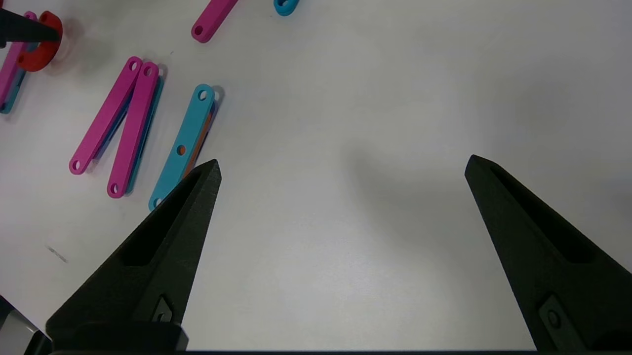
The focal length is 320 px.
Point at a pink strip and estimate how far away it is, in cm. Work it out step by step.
Position in the image: (148, 79)
Edge pixels: (114, 197), (152, 63)
Size in pixels = √((152 − 114)² + (197 − 63)²) = 139 px
Actual size ≈ 12.8 cm
Depth = focal length × actual size ÷ size in pixels = 320 × 12.8 ÷ 139 = 29.5 cm
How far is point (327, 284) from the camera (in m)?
0.23
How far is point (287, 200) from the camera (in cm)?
24.8
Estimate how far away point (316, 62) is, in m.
0.26
